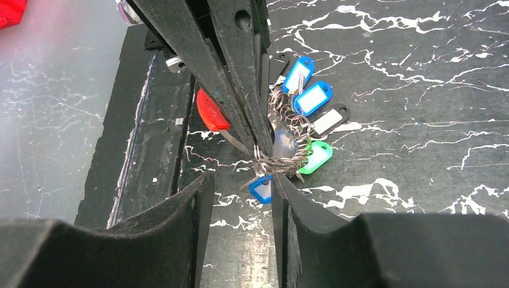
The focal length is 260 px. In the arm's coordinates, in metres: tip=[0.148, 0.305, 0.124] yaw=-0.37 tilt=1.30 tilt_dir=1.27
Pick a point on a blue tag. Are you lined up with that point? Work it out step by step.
Blue tag: pixel (317, 95)
Going straight down, the gripper lands at: (274, 210)
Offset right in the image ≈ 0.052 m
Offset up in the image ≈ 0.107 m
Image right, in the arm's axes = (cos(yaw), sin(yaw)) = (cos(-0.37), sin(-0.37)) = (0.932, -0.362)
Image up, in the arm's axes = (-sin(yaw), cos(yaw)) = (0.362, 0.932)
Move = offset right · image right + offset up · image up = 0.052 · (0.932, -0.362) + 0.107 · (0.362, 0.932) = (0.087, 0.081) m
New position = tip + move = (0.148, 0.305) + (0.087, 0.081) = (0.235, 0.386) m
Length of the move = √(0.087² + 0.081²) = 0.119 m
Lined up (within 0.02 m)? 0.119 ≥ 0.02, so no
